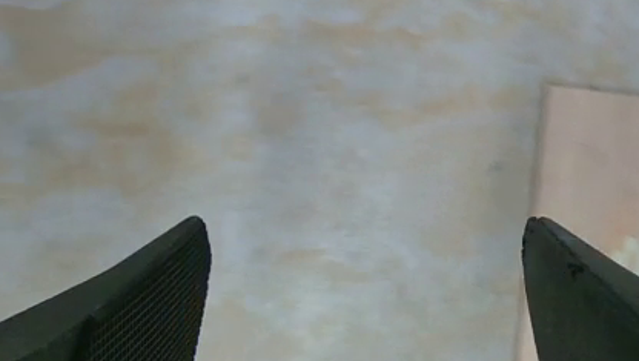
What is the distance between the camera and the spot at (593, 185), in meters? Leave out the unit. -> 0.313
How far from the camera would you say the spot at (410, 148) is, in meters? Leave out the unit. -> 0.284
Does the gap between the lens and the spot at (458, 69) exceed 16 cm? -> yes
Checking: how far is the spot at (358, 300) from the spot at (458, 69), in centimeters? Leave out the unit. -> 10.9
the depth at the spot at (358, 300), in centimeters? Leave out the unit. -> 28.5
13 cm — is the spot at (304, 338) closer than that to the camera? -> no
